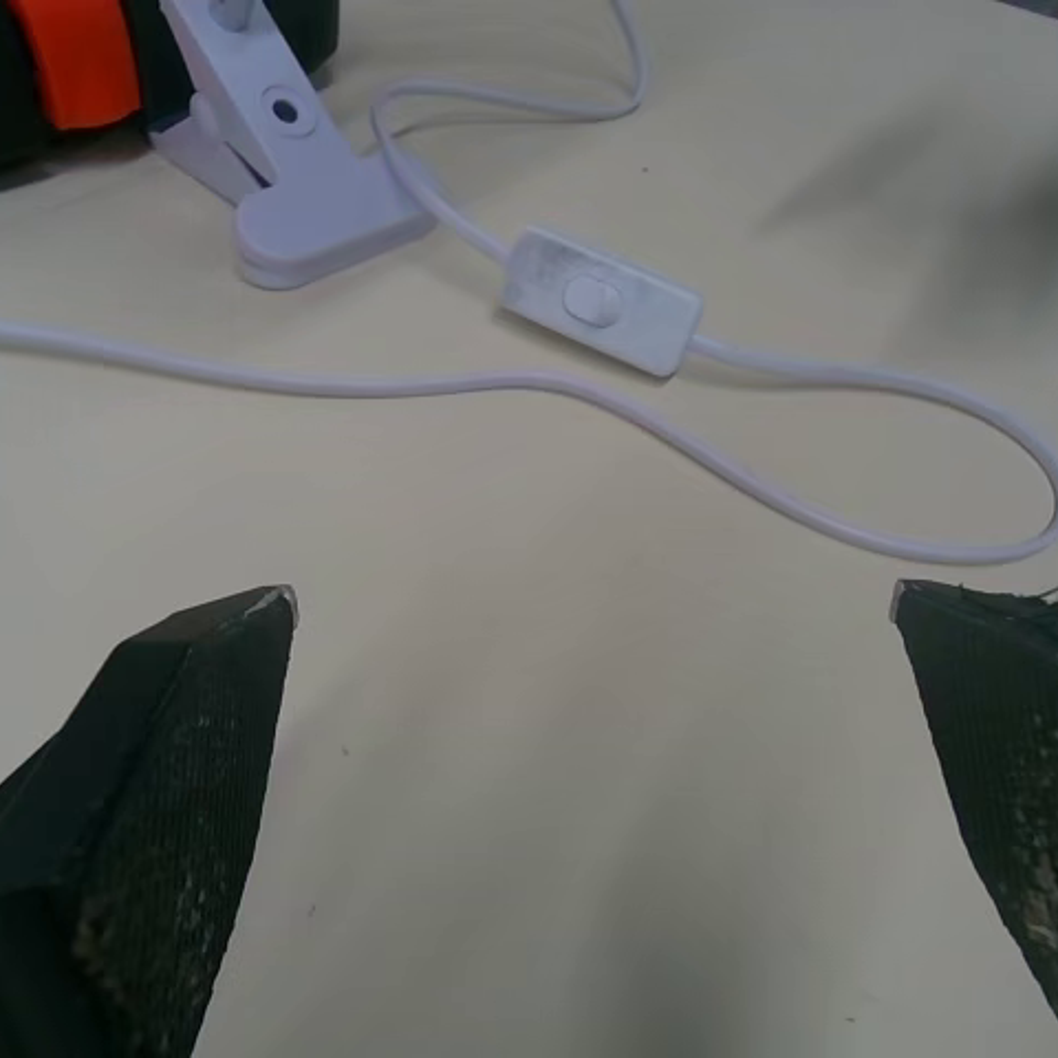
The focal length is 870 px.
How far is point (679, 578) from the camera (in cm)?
21.1
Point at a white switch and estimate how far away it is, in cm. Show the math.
Location: (594, 298)
Edges: (568, 289), (621, 315)
Span in the image = sqrt((621 - 568)^2 + (315 - 289)^2) = 59 px
Physical span ≈ 1.7 cm
Depth = focal length * physical span / span in the image = 870 * 1.7 / 59 = 25.1 cm
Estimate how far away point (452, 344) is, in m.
0.253
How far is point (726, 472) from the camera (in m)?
0.234
